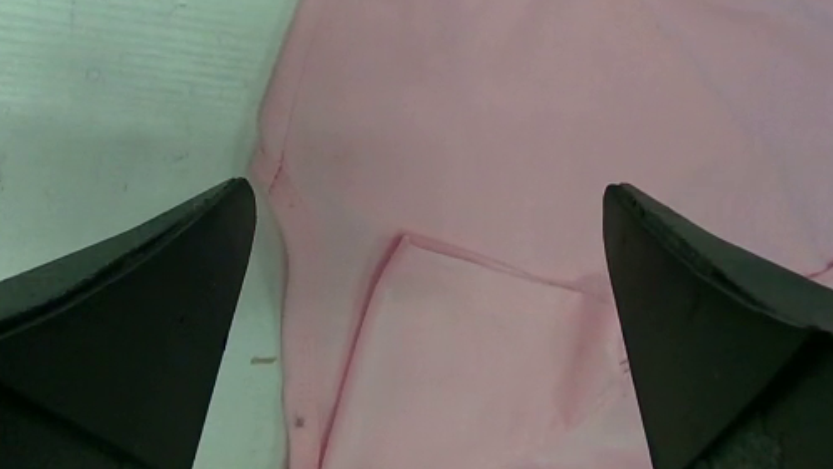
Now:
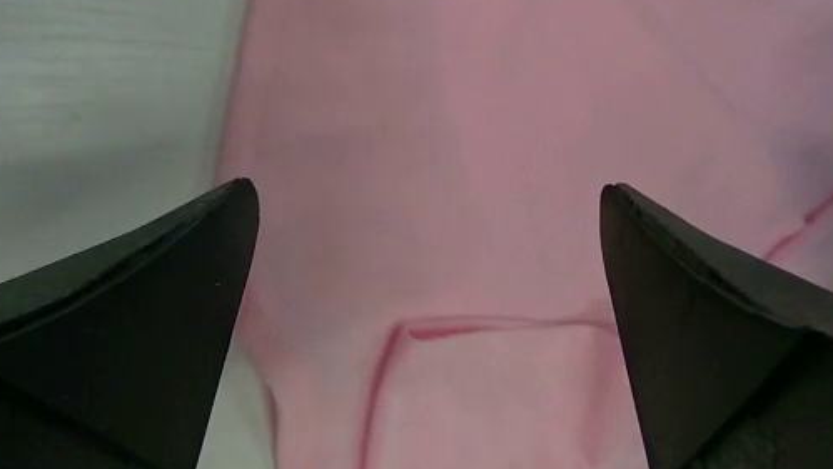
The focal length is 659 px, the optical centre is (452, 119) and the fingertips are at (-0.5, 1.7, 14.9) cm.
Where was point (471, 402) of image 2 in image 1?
[458, 325]
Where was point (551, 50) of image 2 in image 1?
[571, 43]
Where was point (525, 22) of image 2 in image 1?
[548, 12]
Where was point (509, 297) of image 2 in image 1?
[505, 244]
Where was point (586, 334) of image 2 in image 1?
[575, 299]
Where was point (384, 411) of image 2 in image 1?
[378, 303]
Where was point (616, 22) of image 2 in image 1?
[636, 30]
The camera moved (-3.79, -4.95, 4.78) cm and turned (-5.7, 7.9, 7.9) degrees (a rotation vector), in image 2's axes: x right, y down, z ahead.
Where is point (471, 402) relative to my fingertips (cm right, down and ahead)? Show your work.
Match in image 1: (458, 325)
Lens distortion: small
Corrected for the turn = (458, 325) rotated by (5.7, -7.9, -7.9) degrees = (391, 259)
Parallax in y = 259 - 402 = -143 px
Pixels from centre = 259 - 119 = 140 px
Depth = (focal length × move down - pixels from centre × move ahead) / parallax = (659 × (-4.95) - 140 × 4.78) / (-143) = (-3262.05 - 669.2) / (-143) = -3931.25 / (-143) = 27.5 cm
Right of the camera = (x - centre x) × depth / focal length = (471 - 452) × 27.5 / 659 = 0.8 cm
Down from the camera = (y - centre y) × depth / focal length = (402 - 119) × 27.5 / 659 = 11.8 cm
From the fingertips = (right, down, depth) - fingertips = (0.8, 11.8, 27.5) - (-0.5, 1.7, 14.9) = (1.3, 10.1, 12.6) cm
Is that point where the fingertips would close? no
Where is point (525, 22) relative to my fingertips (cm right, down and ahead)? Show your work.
Match in image 1: (548, 12)
Lens distortion: small
Corrected for the turn = (548, 12) rotated by (5.7, -7.9, -7.9) degrees = (437, -61)
Parallax in x = 437 - 525 = -88 px
Pixels from centre = 437 - 452 = -15 px
Depth = (focal length × move right - pixels from centre × move ahead) / parallax = (659 × (-3.79) - (-15) × 4.78) / (-88) = (-2497.61 - (-71.7)) / (-88) = -2425.91 / (-88) = 27.6 cm
Right of the camera = (x - centre x) × depth / focal length = (525 - 452) × 27.6 / 659 = 3.1 cm
Down from the camera = (y - centre y) × depth / focal length = (22 - 119) × 27.6 / 659 = -4.1 cm
From the fingertips = (right, down, depth) - fingertips = (3.1, -4.1, 27.6) - (-0.5, 1.7, 14.9) = (3.6, -5.8, 12.7) cm
Is that point where the fingertips would close? no
